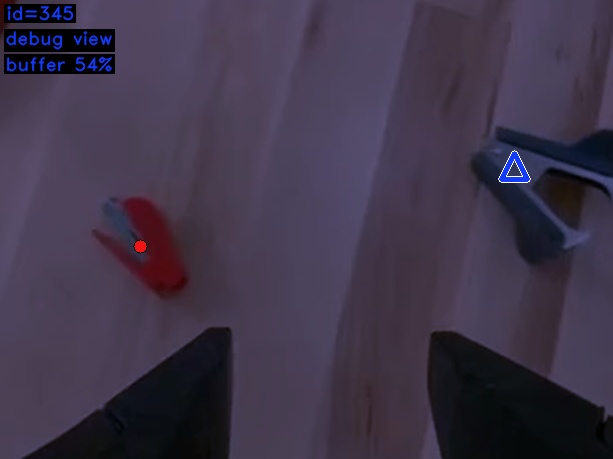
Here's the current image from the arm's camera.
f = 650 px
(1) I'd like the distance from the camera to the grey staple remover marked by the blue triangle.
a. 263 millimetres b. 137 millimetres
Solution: a
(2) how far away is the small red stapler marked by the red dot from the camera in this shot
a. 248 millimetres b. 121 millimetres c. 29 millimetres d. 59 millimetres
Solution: a
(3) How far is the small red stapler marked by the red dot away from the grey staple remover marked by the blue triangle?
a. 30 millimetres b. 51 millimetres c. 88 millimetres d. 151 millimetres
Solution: d
